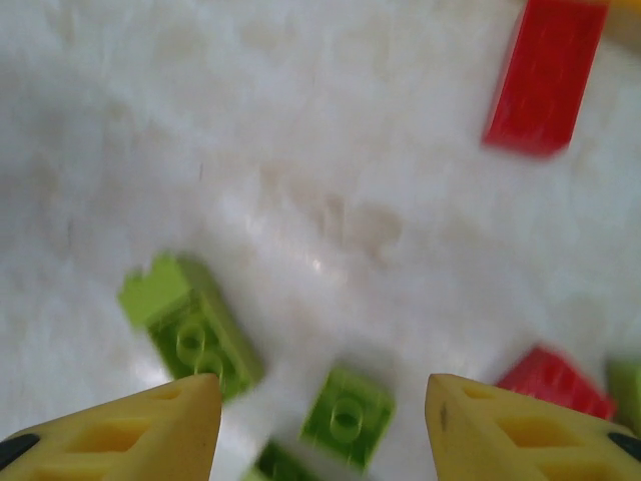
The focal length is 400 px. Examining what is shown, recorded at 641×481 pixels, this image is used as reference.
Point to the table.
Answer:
[300,150]

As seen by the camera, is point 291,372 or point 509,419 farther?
point 291,372

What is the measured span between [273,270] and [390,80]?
0.362 ft

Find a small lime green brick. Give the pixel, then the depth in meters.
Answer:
(348, 416), 0.164 meters

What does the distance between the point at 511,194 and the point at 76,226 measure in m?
0.22

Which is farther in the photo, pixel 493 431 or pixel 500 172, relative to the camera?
pixel 500 172

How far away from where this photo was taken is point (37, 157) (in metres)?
0.22

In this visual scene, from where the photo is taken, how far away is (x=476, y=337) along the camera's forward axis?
0.590ft

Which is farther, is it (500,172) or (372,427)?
(500,172)

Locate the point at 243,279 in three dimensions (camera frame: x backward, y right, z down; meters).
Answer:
(-0.196, -0.038, 0.017)

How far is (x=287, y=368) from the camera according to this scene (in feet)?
0.62

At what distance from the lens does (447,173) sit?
18.8 centimetres

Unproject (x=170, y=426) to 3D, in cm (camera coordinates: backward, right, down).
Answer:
(-6.6, -2.5, 3.1)

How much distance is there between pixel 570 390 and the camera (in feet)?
0.51

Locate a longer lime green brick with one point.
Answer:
(195, 331)

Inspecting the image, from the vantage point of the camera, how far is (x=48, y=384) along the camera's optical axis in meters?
0.20

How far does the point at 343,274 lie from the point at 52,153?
174 millimetres

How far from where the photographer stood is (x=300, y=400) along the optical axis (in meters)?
0.19

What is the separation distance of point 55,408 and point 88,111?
16.0 centimetres

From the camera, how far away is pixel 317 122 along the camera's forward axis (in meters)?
0.20
